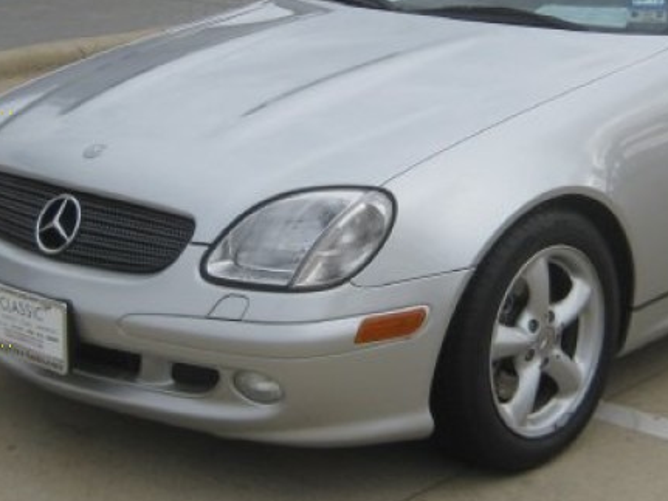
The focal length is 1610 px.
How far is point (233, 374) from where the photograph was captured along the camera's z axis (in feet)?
12.8

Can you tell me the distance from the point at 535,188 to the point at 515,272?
22 cm

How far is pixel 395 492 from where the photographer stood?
4178 millimetres

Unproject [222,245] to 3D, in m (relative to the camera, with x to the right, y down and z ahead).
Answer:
(-0.27, -0.01, 3.93)

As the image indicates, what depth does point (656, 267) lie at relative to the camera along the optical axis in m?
4.53

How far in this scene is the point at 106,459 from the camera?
4360 millimetres

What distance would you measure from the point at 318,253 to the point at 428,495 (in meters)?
0.74

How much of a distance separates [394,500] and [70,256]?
103 cm

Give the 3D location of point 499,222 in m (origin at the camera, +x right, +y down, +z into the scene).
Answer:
(0.41, -0.07, 3.97)

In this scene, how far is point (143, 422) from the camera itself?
15.0ft

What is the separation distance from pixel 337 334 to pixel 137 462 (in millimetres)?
825

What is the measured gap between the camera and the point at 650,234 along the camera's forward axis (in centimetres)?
447

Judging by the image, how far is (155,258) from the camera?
4.00 m

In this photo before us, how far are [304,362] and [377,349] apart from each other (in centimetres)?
18

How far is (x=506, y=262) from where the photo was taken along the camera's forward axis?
157 inches

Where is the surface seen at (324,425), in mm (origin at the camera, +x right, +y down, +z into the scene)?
(-20, 422, 3938)

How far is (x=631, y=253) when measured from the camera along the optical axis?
4420mm

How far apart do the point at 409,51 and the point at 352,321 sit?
3.97 ft
